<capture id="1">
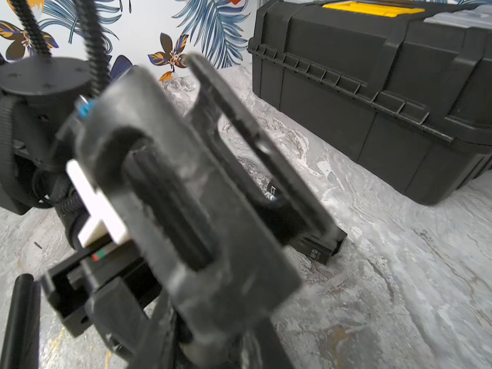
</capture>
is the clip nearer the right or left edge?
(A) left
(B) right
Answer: (B) right
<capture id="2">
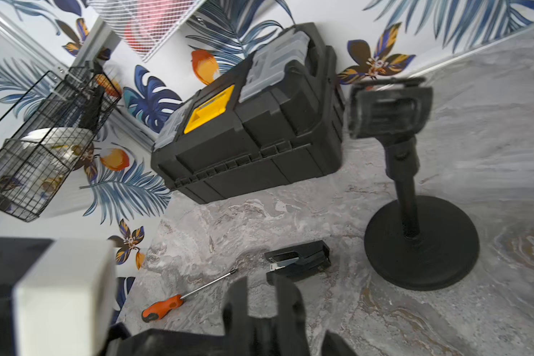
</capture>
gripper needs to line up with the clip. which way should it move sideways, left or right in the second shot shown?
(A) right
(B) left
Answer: (A) right
